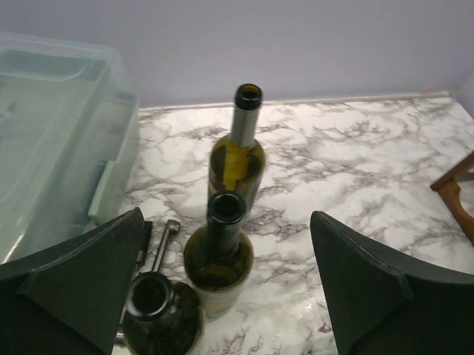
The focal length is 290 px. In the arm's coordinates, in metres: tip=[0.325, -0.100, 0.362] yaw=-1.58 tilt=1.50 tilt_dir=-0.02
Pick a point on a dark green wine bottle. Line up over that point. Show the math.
Dark green wine bottle: pixel (218, 251)
Going straight down, the gripper lands at: (206, 329)
Error right in the picture ≈ 0.002 m
Error up in the picture ≈ 0.027 m
Picture right, in the arm's axes = (cos(yaw), sin(yaw)) = (cos(-1.58), sin(-1.58)) = (-0.009, -1.000)
Picture up, in the arm's axes = (-sin(yaw), cos(yaw)) = (1.000, -0.009)
Move = error right · picture right + error up · picture up = 0.002 · (-0.009, -1.000) + 0.027 · (1.000, -0.009) = (0.027, -0.002) m
New position = tip + move = (0.325, -0.100) + (0.027, -0.002) = (0.352, -0.102) m
Distance to move = √(0.027² + (-0.002)²) = 0.027 m
Lined up before the move (within 0.02 m)? 0.027 ≥ 0.02, so no
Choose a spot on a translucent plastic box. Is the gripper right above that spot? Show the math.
Translucent plastic box: pixel (69, 105)
Going straight down, the gripper lands at: (206, 329)
Error right in the picture ≈ -0.193 m
Error up in the picture ≈ 0.218 m
Picture right, in the arm's axes = (cos(yaw), sin(yaw)) = (cos(-1.58), sin(-1.58)) = (-0.009, -1.000)
Picture up, in the arm's axes = (-sin(yaw), cos(yaw)) = (1.000, -0.009)
Move = error right · picture right + error up · picture up = -0.193 · (-0.009, -1.000) + 0.218 · (1.000, -0.009) = (0.220, 0.191) m
New position = tip + move = (0.325, -0.100) + (0.220, 0.191) = (0.545, 0.091) m
Distance to move = √(0.220² + 0.191²) = 0.291 m
Lined up (within 0.02 m)? 0.291 ≥ 0.02, so no
